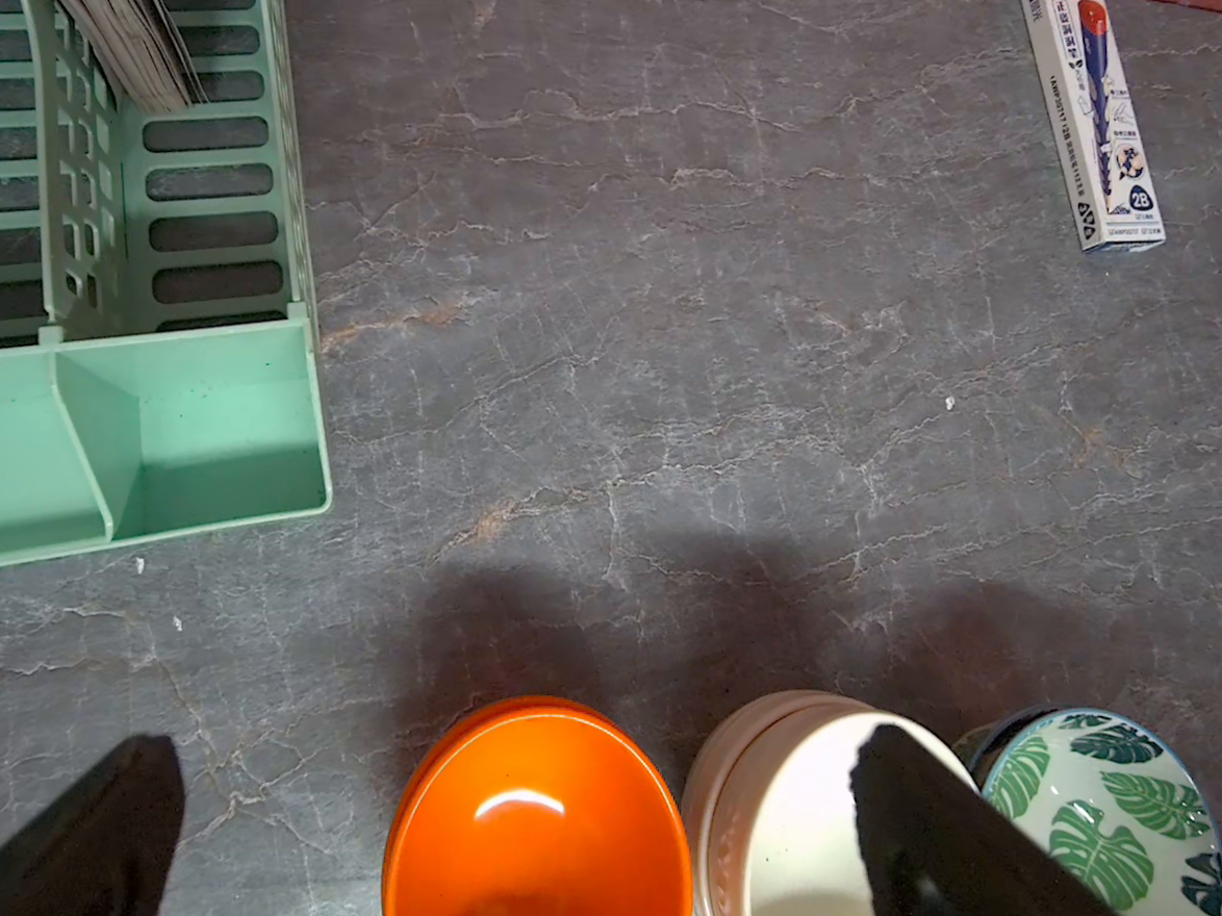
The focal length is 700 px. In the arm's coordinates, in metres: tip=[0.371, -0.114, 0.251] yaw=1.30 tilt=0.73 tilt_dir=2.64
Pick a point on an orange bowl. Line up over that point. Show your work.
Orange bowl: pixel (537, 885)
Going straight down, the gripper lands at: (411, 611)
Gap right in the picture ≈ 0.054 m
Gap up in the picture ≈ -0.100 m
Picture right, in the arm's axes = (cos(yaw), sin(yaw)) = (cos(1.30), sin(1.30)) = (0.267, 0.964)
Picture up, in the arm's axes = (-sin(yaw), cos(yaw)) = (-0.964, 0.267)
Move = gap right × picture right + gap up × picture up = 0.054 × (0.267, 0.964) + (-0.100) × (-0.964, 0.267) = (0.111, 0.025) m
Target = tip + move = (0.371, -0.114) + (0.111, 0.025) = (0.482, -0.089) m
Length of the move = √(0.111² + 0.025²) = 0.114 m
Lined up before the move (within 0.02 m)? 0.114 ≥ 0.02, so no
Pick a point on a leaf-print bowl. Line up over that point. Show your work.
Leaf-print bowl: pixel (1086, 781)
Going straight down, the gripper lands at: (411, 611)
Gap right in the picture ≈ 0.322 m
Gap up in the picture ≈ -0.078 m
Picture right, in the arm's axes = (cos(yaw), sin(yaw)) = (cos(1.30), sin(1.30)) = (0.267, 0.964)
Picture up, in the arm's axes = (-sin(yaw), cos(yaw)) = (-0.964, 0.267)
Move = gap right × picture right + gap up × picture up = 0.322 × (0.267, 0.964) + (-0.078) × (-0.964, 0.267) = (0.161, 0.290) m
Target = tip + move = (0.371, -0.114) + (0.161, 0.290) = (0.532, 0.176) m
Length of the move = √(0.161² + 0.290²) = 0.332 m
Lined up before the move (within 0.02 m)? 0.332 ≥ 0.02, so no
